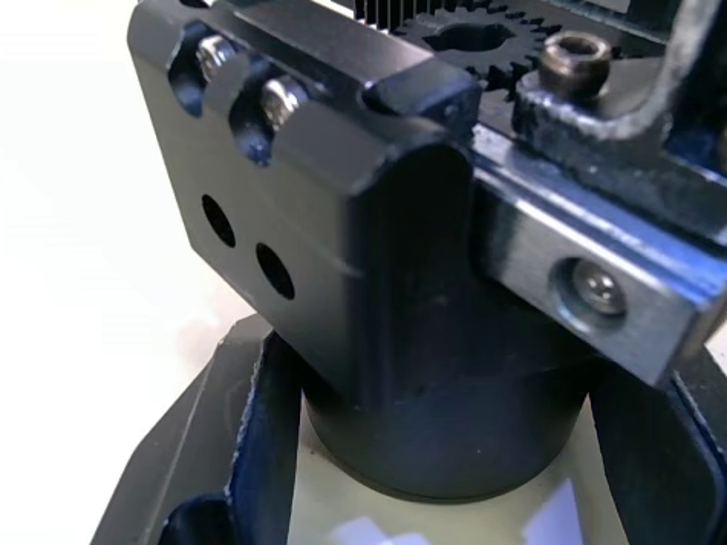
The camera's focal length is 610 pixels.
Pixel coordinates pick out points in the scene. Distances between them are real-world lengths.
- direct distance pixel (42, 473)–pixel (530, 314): 3.2in
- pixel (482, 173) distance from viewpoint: 2.1in
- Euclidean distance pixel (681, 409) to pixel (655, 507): 0.5in
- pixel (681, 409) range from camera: 2.5in
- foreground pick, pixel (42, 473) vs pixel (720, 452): pixel (720, 452)
